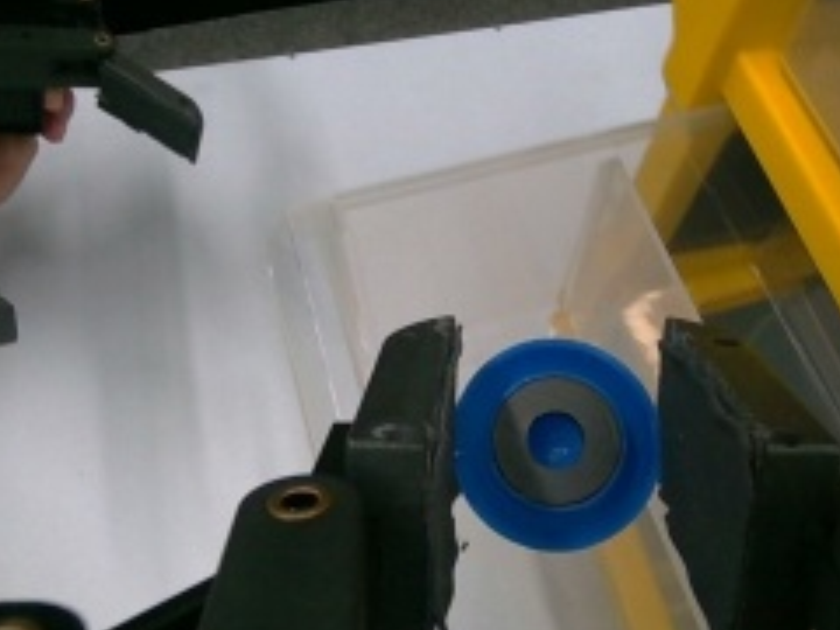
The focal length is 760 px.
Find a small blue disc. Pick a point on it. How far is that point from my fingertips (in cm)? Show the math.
Where the fingertips would meet: at (542, 366), depth: about 11.2 cm
Small blue disc: at (558, 418), depth: about 8.9 cm
Forward = object depth - fingertip depth = 8.9 - 11.2 = -2.3 cm
Right of the fingertips: about 0.0 cm
Down from the fingertips: about 0.5 cm
Total distance = sqrt(forward^2 + right^2 + down^2) = sqrt((-2.3)^2 + 0.0^2 + 0.5^2) = 2.4 cm
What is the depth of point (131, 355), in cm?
34.6
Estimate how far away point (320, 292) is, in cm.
15.3
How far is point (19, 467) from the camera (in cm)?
31.8
